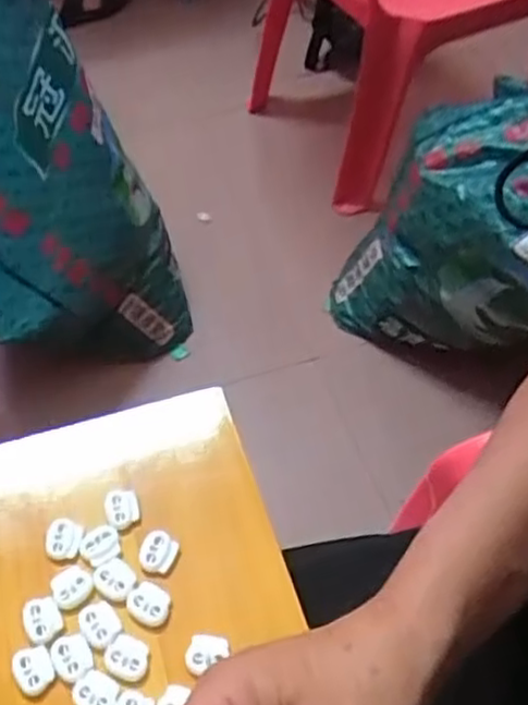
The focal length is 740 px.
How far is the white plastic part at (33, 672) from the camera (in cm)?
36.7
